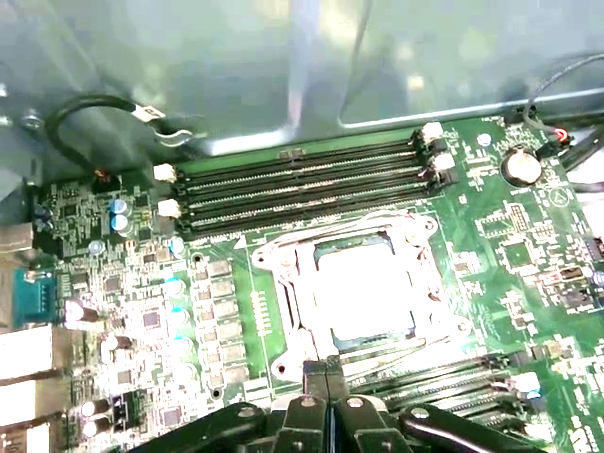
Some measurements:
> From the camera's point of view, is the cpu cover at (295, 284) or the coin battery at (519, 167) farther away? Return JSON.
{"result": "coin battery"}
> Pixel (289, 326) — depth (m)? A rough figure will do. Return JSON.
{"result_m": 0.18}
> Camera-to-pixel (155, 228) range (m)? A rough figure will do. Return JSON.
{"result_m": 0.20}
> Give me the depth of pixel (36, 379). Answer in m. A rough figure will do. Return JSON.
{"result_m": 0.15}
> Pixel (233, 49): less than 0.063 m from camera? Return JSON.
{"result": false}
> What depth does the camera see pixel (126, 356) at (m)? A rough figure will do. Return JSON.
{"result_m": 0.18}
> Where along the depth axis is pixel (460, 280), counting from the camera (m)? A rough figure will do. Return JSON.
{"result_m": 0.20}
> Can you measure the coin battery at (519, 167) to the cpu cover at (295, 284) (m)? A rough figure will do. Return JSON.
{"result_m": 0.15}
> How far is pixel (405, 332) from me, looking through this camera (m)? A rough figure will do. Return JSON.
{"result_m": 0.18}
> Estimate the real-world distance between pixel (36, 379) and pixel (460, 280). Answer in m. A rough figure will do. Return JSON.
{"result_m": 0.20}
